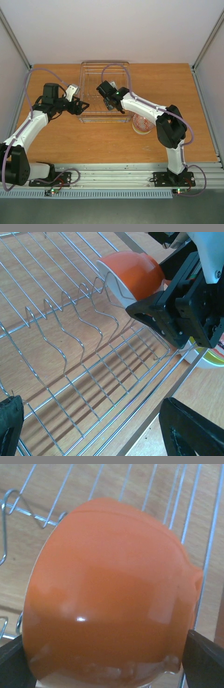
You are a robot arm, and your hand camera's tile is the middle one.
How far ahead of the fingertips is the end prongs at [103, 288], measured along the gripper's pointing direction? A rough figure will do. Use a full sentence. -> The remaining forward travel before the fingers are even with the end prongs at [103, 288] is 13in.
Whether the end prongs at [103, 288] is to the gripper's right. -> yes
